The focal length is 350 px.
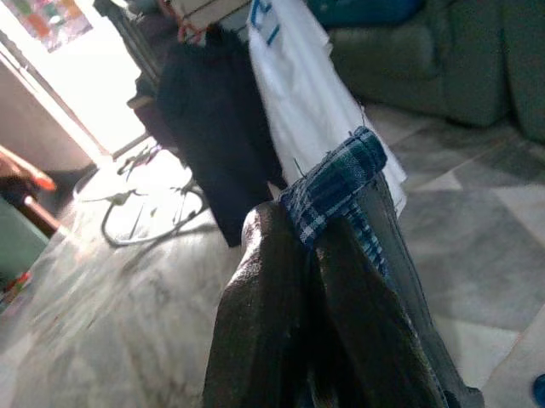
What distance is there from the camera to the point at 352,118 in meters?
0.738

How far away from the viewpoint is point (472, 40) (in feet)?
3.104

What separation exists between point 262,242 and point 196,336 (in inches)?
41.47

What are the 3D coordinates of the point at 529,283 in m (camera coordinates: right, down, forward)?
(0.573, 0.182, 0.762)

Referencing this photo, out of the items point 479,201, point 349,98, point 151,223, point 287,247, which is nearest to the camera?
point 287,247

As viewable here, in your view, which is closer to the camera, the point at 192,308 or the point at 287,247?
the point at 287,247

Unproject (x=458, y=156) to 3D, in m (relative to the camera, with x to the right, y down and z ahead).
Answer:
(0.601, -0.148, 1.109)

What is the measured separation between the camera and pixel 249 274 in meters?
0.065

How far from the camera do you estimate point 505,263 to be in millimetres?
817

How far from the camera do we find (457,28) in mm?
958

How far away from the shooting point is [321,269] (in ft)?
0.213

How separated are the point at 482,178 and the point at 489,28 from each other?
403 millimetres

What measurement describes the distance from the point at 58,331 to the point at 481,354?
1435 mm

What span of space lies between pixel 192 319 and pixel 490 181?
98.8 cm

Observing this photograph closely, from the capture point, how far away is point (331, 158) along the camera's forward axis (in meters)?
0.074

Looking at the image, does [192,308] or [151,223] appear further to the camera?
[151,223]

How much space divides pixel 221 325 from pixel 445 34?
3.841 ft

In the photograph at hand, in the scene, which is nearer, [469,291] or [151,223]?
[469,291]

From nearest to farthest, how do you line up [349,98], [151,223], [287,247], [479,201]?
[287,247] < [349,98] < [479,201] < [151,223]

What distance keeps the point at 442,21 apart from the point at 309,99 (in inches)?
22.17

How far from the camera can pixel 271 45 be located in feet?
2.279

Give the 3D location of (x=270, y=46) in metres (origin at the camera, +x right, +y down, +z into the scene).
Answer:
(-0.007, -0.315, 0.690)

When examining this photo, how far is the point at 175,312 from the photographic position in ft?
3.728
